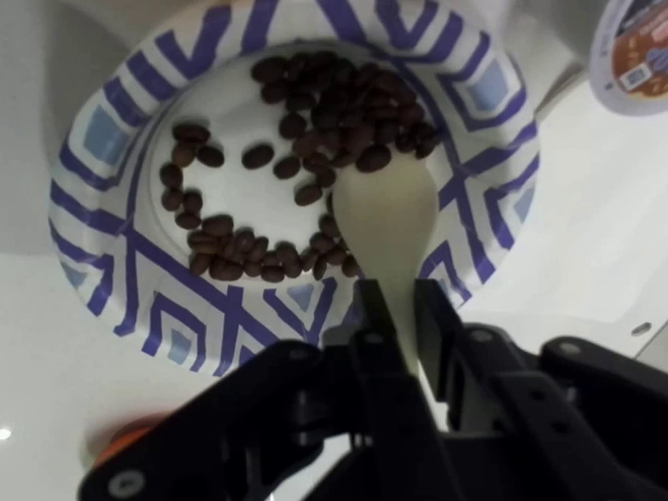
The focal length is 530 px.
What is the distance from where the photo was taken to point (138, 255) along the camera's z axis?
0.192m

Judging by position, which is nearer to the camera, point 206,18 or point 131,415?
point 206,18

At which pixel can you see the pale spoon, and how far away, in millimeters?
(387, 213), 185 millimeters

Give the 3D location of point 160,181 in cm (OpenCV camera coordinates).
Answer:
(-6.1, -2.4, 18.5)

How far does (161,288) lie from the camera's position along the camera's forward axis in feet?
0.653

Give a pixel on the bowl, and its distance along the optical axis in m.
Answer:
(175, 307), 0.202 m

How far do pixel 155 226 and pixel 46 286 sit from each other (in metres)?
0.053

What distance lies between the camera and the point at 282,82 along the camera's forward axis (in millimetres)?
169

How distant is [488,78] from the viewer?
0.154 m

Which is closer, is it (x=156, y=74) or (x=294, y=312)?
(x=156, y=74)

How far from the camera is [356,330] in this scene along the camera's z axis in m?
0.135

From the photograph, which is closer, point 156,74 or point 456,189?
point 156,74

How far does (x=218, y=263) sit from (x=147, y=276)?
0.093 feet

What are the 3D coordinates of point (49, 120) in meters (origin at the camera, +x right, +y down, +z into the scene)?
(-0.088, -0.040, 0.161)

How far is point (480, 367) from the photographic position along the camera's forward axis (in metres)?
0.116

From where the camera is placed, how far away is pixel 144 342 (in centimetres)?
19.2

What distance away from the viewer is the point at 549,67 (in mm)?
194

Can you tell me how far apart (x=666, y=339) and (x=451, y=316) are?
281mm

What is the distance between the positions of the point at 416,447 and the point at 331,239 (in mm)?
140
